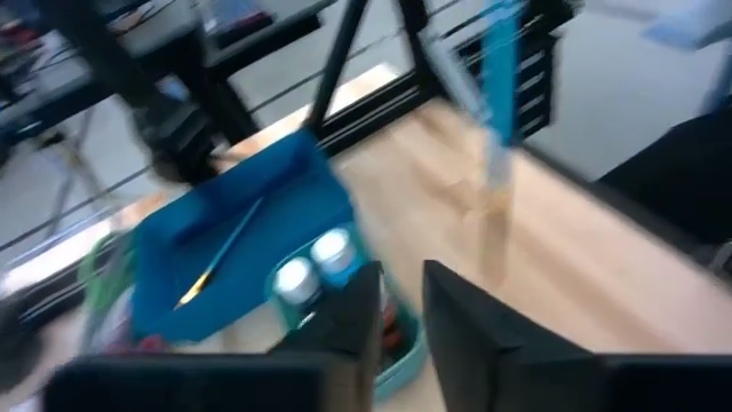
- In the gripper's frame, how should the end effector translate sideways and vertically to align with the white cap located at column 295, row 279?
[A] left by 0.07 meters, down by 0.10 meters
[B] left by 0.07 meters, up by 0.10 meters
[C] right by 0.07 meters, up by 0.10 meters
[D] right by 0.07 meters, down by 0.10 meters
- [A]
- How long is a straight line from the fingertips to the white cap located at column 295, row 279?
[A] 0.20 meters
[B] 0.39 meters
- [A]
